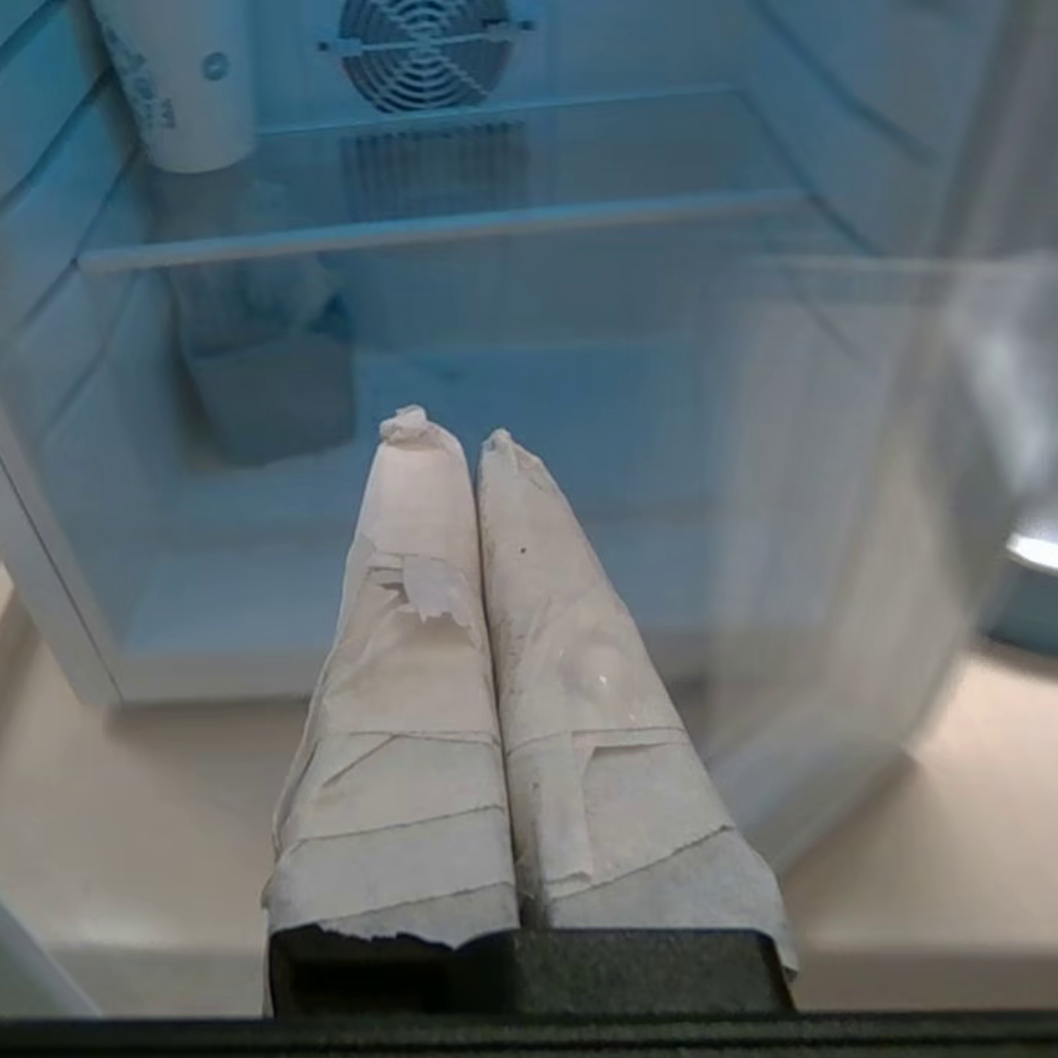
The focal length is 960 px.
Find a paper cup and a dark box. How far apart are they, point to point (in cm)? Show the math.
Paper cup: pixel (180, 81), depth ~ 41.4 cm
Dark box: pixel (268, 390), depth ~ 49.1 cm
Gap across the image ~ 12.6 cm
Depth gap = 49.1 - 41.4 = 7.7 cm
Straight-line distance = sqrt(gap across the image**2 + depth gap**2) = sqrt(12.6**2 + 7.7**2) = 14.8 cm
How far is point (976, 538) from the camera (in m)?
0.287
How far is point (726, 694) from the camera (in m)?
0.435
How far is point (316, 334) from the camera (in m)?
0.478
